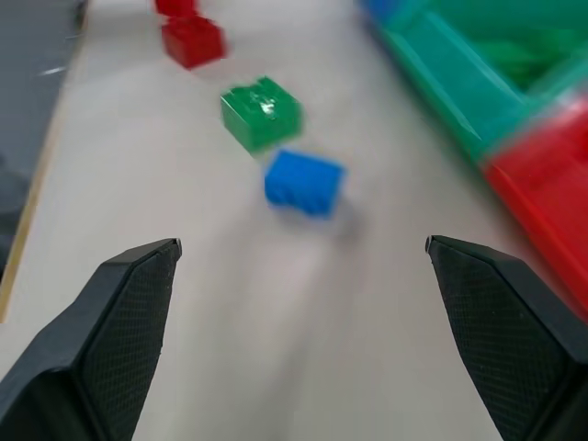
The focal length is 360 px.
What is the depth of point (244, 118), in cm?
18.4
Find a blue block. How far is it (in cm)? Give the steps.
Position in the image: (305, 182)
Edges: (266, 172), (338, 193)
Apparent size = sqrt((338 - 266)^2 + (193 - 172)^2) = 75 px
Physical size ≈ 3.3 cm
Distance = focal length * physical size / apparent size = 360 * 3.3 / 75 = 15.8 cm
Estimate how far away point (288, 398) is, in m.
0.115
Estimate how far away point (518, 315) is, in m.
0.065
